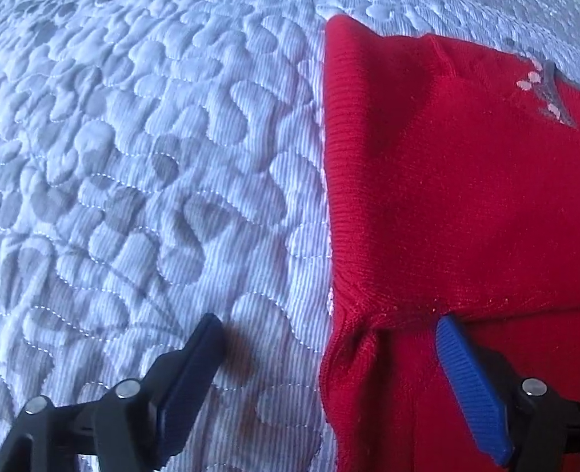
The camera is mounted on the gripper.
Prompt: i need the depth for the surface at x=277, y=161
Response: I'd say 15.1 cm.

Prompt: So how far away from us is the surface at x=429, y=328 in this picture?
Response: That's 11.4 cm.

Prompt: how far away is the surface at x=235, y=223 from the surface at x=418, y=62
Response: Somewhere around 13.4 cm.

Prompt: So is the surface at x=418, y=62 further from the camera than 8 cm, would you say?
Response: yes

